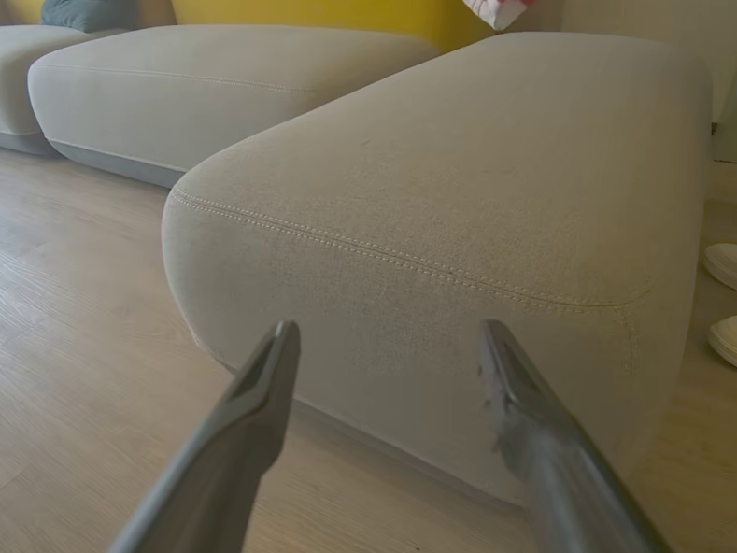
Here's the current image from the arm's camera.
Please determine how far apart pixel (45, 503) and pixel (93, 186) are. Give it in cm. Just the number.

99.7

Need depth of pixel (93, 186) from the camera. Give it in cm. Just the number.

133.2

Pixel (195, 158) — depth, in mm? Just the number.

1068

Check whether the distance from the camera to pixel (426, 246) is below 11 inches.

nope

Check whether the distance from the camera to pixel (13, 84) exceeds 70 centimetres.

yep

